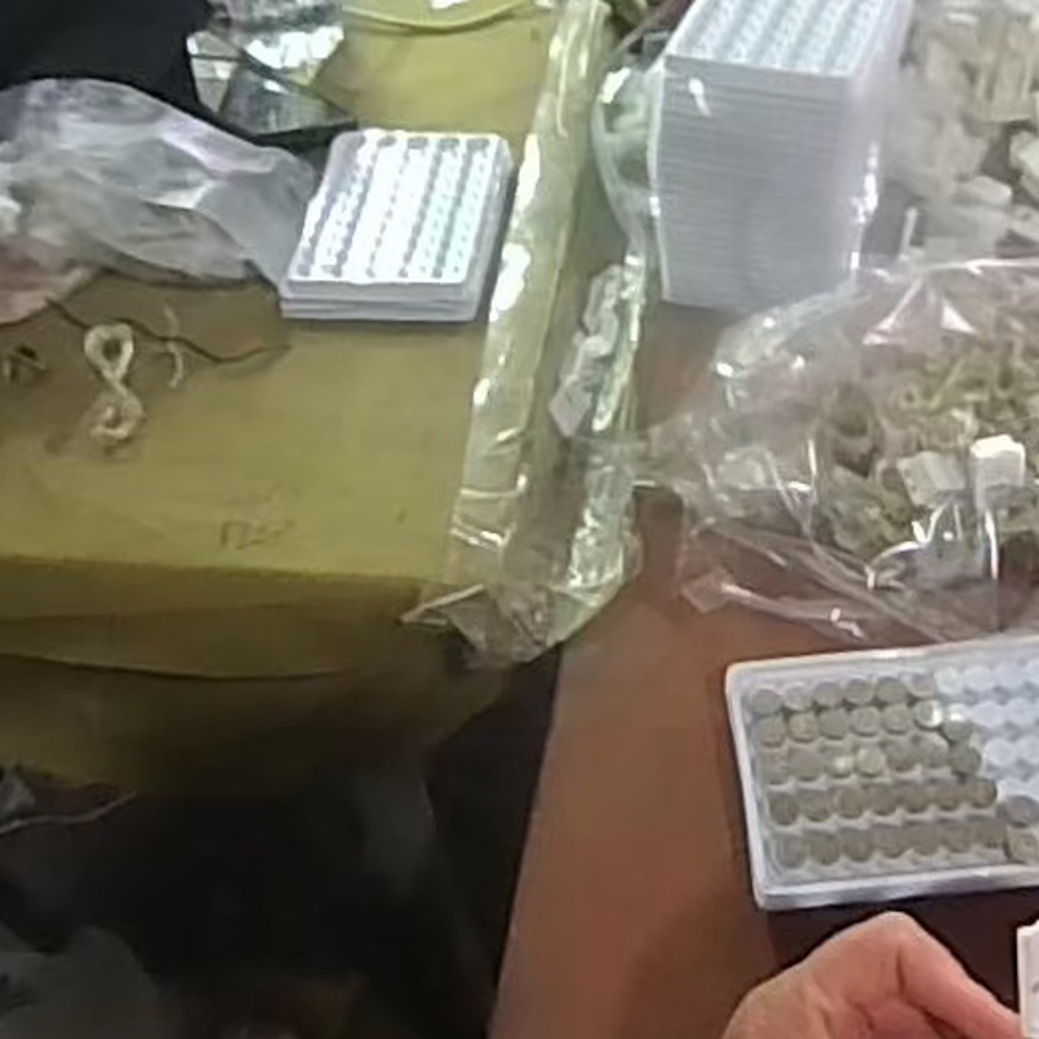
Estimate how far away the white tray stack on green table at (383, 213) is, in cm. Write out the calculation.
Edge pixels: (303, 225), (505, 225)
True size ≈ 10.1 cm
Apparent size = 505 - 303 = 202 px
Focal length ≈ 1350 px
Depth = focal length * true size / apparent size = 1350 * 10.1 / 202 = 67.5 cm
